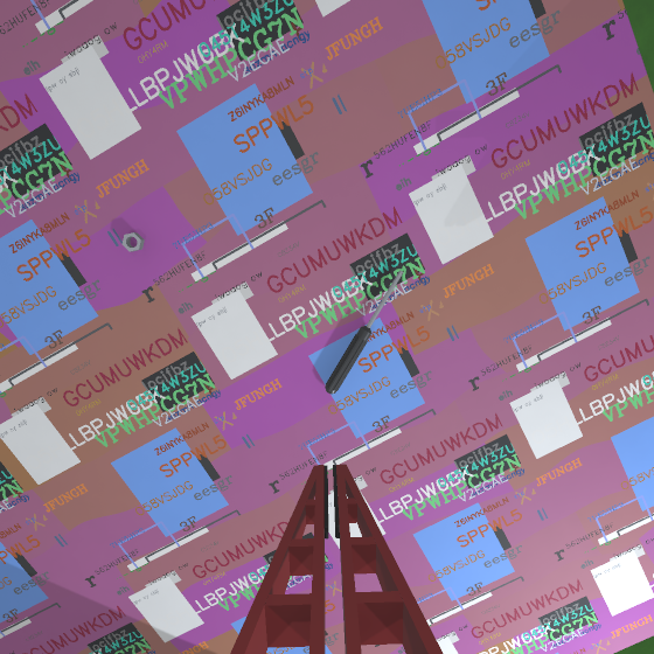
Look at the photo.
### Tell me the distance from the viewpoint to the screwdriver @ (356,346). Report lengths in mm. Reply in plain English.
In camera coordinates, the screwdriver @ (356,346) has a depth of 323 mm.

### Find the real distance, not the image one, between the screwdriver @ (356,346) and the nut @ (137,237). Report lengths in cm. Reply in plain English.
The distance from the screwdriver @ (356,346) to the nut @ (137,237) is 18.8 cm.

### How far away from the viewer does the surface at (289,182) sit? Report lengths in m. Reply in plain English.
The camera sees the surface at (289,182) at a depth of 0.306 m.

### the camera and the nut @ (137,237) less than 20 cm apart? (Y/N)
N

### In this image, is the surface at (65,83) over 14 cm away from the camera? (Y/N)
Y

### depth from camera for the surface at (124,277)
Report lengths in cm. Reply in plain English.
The camera is separated from the surface at (124,277) by 31.7 cm.

